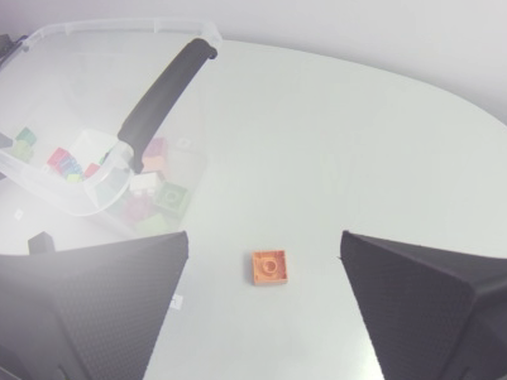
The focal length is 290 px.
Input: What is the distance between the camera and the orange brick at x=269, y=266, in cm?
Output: roughly 27.3 cm
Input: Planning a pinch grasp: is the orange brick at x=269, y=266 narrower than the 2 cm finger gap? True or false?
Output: false
